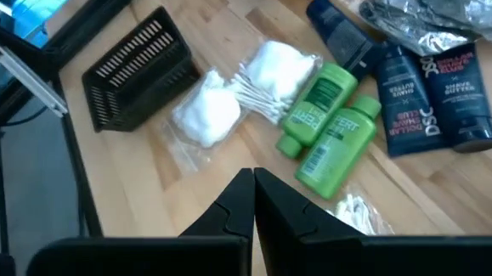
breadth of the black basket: 6.2 inches
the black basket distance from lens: 16.3 inches
